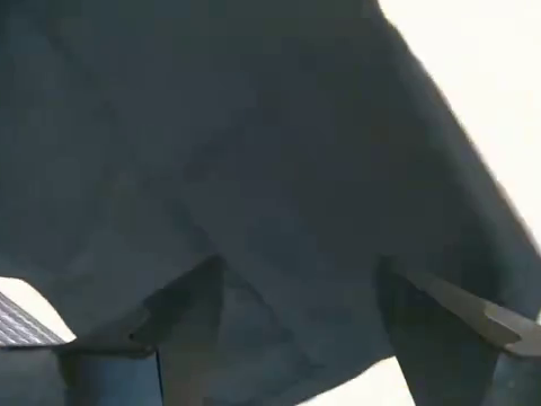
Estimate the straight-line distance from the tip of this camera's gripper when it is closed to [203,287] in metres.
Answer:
0.04

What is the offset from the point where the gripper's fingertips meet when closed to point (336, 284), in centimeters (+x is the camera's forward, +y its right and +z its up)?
(5.3, 2.1, -1.7)

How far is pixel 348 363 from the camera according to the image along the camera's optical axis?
0.17 m

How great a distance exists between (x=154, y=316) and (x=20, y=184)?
0.539 feet

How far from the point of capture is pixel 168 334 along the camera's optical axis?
6.1 centimetres

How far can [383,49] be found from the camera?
0.441 feet

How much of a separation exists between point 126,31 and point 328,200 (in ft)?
0.36

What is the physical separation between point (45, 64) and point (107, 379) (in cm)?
17.2

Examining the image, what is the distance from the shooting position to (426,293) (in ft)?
0.26

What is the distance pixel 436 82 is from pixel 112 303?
0.608 ft

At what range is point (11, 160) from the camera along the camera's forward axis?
0.601 ft

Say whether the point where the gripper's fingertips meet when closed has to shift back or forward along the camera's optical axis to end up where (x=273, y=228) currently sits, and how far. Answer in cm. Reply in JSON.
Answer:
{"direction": "forward", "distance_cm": 5.3}

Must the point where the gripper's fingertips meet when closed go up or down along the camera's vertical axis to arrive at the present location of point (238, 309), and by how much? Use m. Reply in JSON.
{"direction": "down", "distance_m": 0.033}

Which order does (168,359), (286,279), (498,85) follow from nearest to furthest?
(168,359)
(498,85)
(286,279)

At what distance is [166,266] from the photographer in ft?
0.59

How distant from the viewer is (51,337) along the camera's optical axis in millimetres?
210

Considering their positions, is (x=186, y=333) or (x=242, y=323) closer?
(x=186, y=333)

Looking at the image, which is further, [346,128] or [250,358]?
[250,358]

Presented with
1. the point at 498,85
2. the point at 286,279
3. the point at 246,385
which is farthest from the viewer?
the point at 246,385

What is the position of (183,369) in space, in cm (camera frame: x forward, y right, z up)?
(6.8, -1.6, -3.1)

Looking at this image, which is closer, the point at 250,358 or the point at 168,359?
the point at 168,359

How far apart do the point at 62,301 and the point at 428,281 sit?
195mm

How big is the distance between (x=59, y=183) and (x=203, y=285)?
0.454 feet

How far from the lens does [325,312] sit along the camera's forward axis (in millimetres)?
167

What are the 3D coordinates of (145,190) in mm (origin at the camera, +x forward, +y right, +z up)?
(171, -59, 6)

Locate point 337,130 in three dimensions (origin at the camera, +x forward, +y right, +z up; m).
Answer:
(0.145, 0.026, 0.029)

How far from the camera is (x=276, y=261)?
166mm
